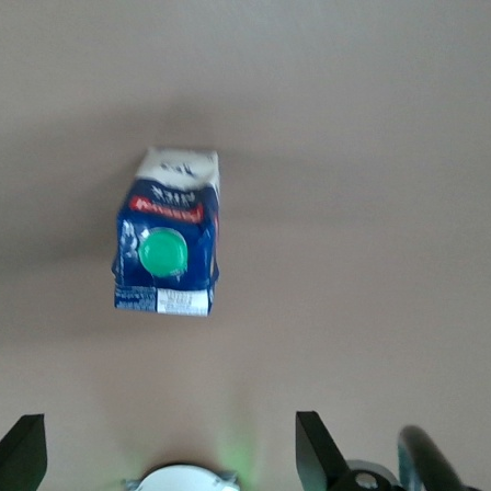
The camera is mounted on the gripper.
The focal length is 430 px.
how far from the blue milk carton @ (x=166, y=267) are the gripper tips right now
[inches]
5.6 inches
